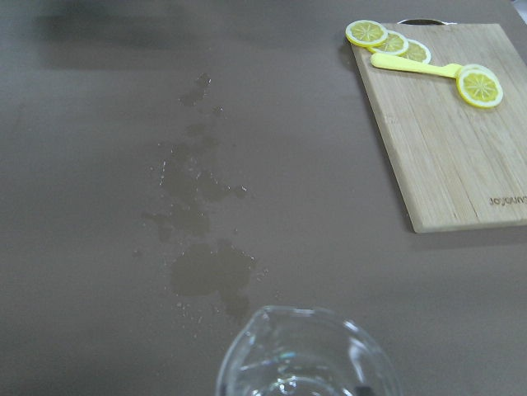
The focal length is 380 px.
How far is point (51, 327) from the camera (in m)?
0.323
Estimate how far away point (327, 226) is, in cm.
39.5
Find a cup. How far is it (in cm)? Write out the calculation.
Position in the image: (291, 351)
Edge pixels: (228, 351), (382, 351)
Span in the image = 382 - 228 = 154 px
True span ≈ 13.5 cm
Depth = focal length * true span / span in the image = 380 * 13.5 / 154 = 33.3 cm
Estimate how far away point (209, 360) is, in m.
0.320
